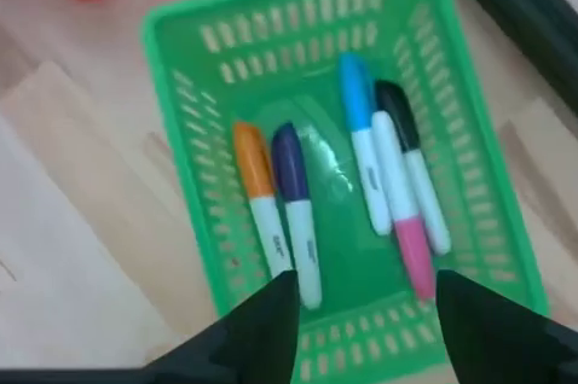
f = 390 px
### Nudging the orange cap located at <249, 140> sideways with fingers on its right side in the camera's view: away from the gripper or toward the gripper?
away from the gripper

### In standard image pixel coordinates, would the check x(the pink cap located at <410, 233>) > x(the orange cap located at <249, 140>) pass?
yes

